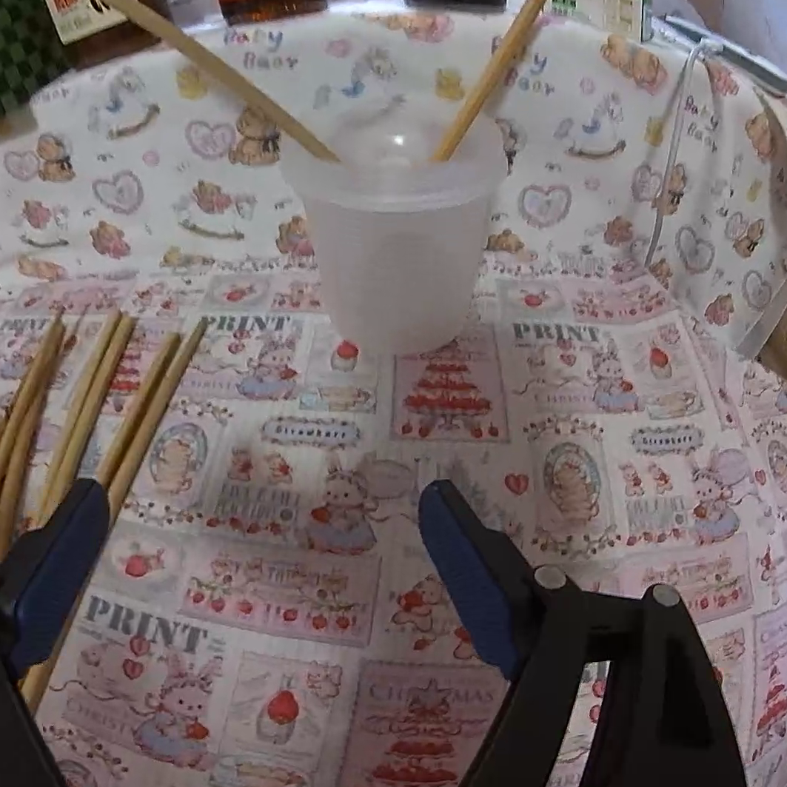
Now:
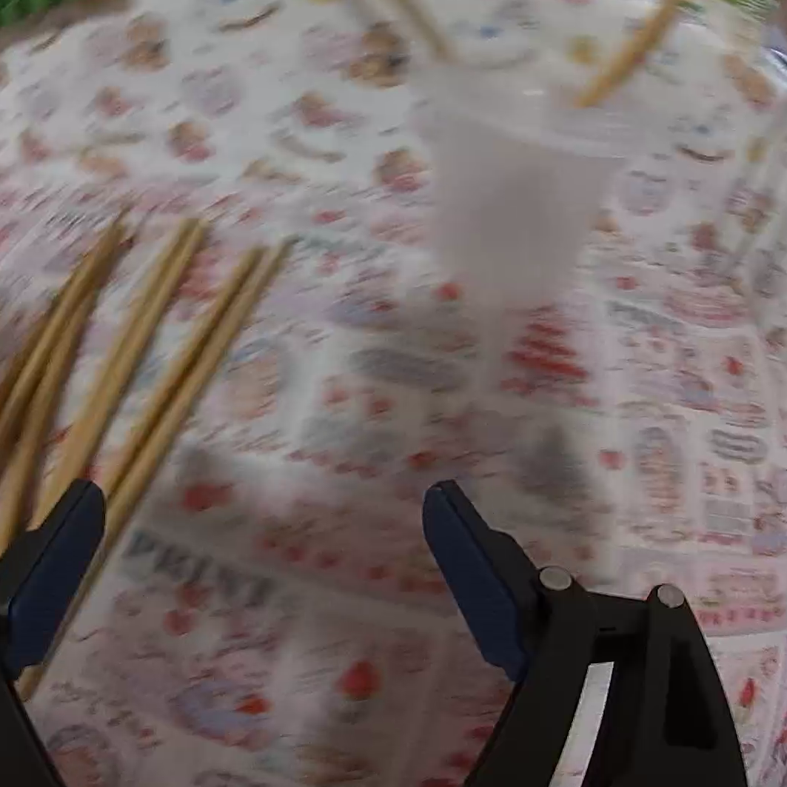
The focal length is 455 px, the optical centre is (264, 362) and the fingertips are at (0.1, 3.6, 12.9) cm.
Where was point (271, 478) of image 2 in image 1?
[195, 543]
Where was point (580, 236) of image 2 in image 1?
[469, 273]
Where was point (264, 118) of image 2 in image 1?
[169, 210]
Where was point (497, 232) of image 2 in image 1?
[372, 294]
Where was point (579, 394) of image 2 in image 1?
[480, 425]
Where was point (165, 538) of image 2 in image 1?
[115, 601]
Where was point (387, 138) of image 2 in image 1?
[281, 210]
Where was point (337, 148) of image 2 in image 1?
[236, 228]
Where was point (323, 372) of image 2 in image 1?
[234, 445]
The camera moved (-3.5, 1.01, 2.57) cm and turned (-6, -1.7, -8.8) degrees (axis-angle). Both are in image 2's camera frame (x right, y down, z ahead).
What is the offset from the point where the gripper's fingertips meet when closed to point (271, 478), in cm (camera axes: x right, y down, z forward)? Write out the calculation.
Match in image 1: (195, 543)
Lens distortion: too large to triangulate
Depth ~ 15.3 cm
Right of the camera = (x - centre x) * depth / focal length = (271 - 264) * 15.3 / 455 = 0.2 cm
Down from the camera = (y - centre y) * depth / focal length = (478 - 362) * 15.3 / 455 = 3.9 cm
Offset = (right, down, depth) - fingertips = (0.2, 3.9, 15.3) - (0.1, 3.6, 12.9) = (0.1, 0.3, 2.4) cm
Between the fingers? no
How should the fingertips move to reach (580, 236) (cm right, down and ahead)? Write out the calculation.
Match in image 1: (469, 273)
Lens distortion: too large to triangulate
Depth ~ 15.0 cm
Right of the camera ~ 13.1 cm
Down from the camera ~ -5.2 cm
Offset = (right, down, depth) - fingertips = (13.1, -5.2, 15.0) - (0.1, 3.6, 12.9) = (13.0, -8.8, 2.1) cm
Between the fingers? no
